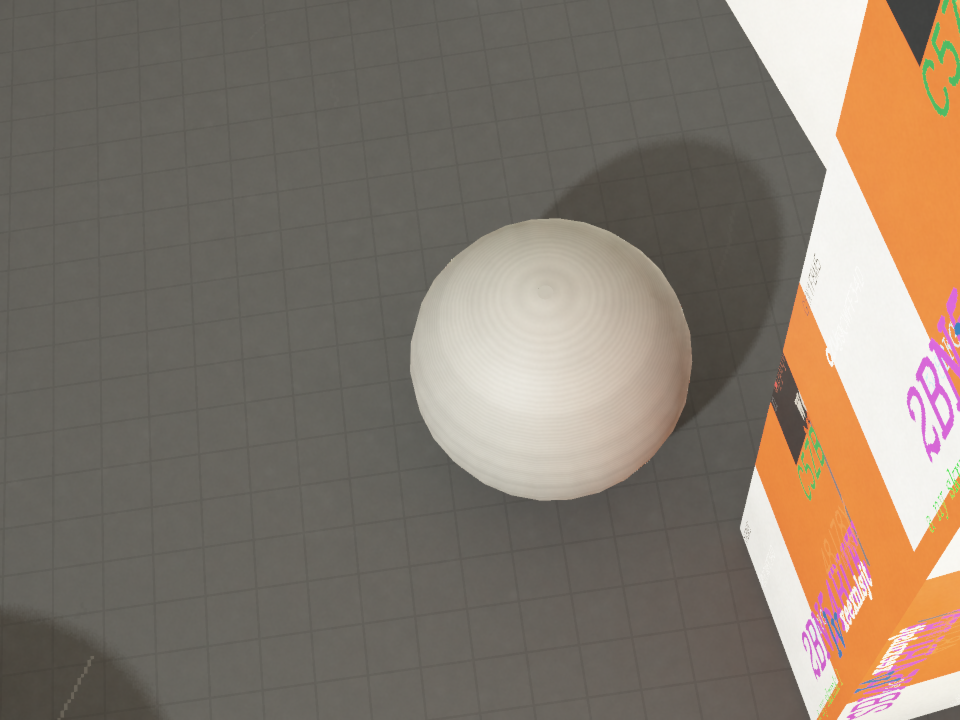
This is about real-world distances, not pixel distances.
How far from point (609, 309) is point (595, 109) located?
100mm

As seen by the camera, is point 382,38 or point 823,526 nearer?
point 823,526

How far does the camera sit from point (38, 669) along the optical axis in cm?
31.0

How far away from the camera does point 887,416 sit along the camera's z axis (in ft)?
0.63

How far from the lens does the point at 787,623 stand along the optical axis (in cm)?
28.9

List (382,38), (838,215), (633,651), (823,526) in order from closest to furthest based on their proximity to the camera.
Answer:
1. (838,215)
2. (823,526)
3. (633,651)
4. (382,38)

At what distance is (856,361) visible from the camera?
19.9cm

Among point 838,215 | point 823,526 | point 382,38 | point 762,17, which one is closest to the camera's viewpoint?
point 838,215

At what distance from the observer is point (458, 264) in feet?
0.95

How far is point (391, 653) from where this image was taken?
1.003ft

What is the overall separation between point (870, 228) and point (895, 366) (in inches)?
0.70

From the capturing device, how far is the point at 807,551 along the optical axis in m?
0.26

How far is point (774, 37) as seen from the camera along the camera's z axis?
35.0 cm

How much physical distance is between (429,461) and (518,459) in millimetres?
47

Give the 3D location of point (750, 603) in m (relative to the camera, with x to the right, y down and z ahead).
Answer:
(0.055, 0.050, 0.304)

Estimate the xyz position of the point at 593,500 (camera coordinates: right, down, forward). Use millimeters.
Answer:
(24, 30, 317)

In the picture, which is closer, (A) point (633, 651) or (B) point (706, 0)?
(A) point (633, 651)

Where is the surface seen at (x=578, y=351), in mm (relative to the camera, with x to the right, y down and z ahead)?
(18, -2, 273)

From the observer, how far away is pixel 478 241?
0.965 feet

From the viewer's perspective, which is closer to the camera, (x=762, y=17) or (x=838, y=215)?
(x=838, y=215)

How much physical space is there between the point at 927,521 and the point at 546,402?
3.83 inches

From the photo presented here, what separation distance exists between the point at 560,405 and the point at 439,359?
2.6 centimetres

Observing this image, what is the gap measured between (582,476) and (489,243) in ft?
0.16
